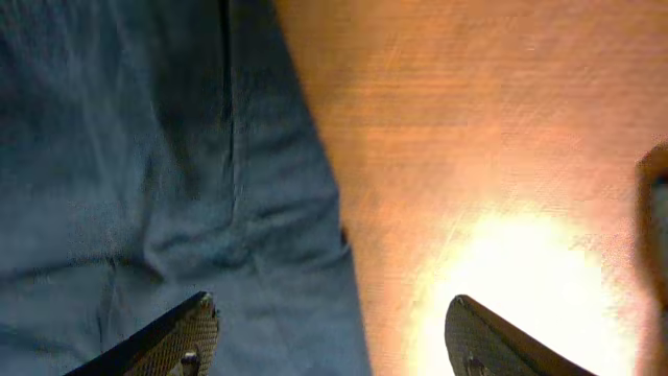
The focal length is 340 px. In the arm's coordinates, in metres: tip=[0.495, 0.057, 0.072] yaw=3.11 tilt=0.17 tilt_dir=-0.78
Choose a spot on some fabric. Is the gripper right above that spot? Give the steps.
Fabric: pixel (170, 194)
Where the gripper would land: (350, 207)
Gap right in the picture ≈ -0.097 m
Gap up in the picture ≈ 0.002 m
Picture right, in the arm's axes = (cos(yaw), sin(yaw)) = (cos(3.11), sin(3.11)) = (-1.000, 0.032)
Picture up, in the arm's axes = (-sin(yaw), cos(yaw)) = (-0.032, -1.000)
Move = gap right × picture right + gap up × picture up = -0.097 × (-1.000, 0.032) + 0.002 × (-0.032, -1.000) = (0.097, -0.005) m
Goal = tip + move = (0.495, 0.057) + (0.097, -0.005) = (0.592, 0.052) m
Distance to move = √(0.097² + (-0.005)²) = 0.097 m
Lined up (within 0.02 m)? 0.097 ≥ 0.02, so no
